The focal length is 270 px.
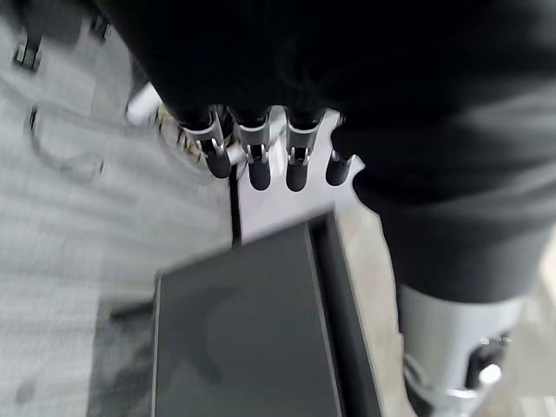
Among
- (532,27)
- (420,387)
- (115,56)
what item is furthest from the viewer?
(115,56)

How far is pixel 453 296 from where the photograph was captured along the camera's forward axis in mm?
79

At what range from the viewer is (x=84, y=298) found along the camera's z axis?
22.49 inches

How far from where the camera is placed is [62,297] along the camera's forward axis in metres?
0.54

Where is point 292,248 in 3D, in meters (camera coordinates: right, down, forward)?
(0.012, 0.031, 0.352)

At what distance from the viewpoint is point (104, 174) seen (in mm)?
691

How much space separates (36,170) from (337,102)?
74.1 cm

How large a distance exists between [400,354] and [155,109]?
946mm

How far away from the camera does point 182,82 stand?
0.253 feet

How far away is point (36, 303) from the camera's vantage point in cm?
50.3

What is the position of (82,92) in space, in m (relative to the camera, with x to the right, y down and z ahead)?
(-0.521, -0.348, 0.702)

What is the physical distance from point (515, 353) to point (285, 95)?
0.927ft

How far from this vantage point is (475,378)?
0.313ft

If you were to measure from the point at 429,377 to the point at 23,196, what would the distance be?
731 mm

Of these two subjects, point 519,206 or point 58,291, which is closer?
point 519,206

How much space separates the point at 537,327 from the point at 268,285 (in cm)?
26.6

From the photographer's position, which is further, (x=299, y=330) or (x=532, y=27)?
(x=299, y=330)

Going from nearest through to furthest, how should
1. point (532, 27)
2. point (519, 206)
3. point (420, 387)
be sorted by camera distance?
point (532, 27), point (519, 206), point (420, 387)

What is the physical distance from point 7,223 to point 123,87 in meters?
0.52

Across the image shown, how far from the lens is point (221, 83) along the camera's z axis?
0.247 ft

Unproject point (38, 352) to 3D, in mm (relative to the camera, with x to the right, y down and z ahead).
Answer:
(-440, 228, 483)

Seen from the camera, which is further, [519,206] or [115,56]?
[115,56]

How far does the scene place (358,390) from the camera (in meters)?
0.27
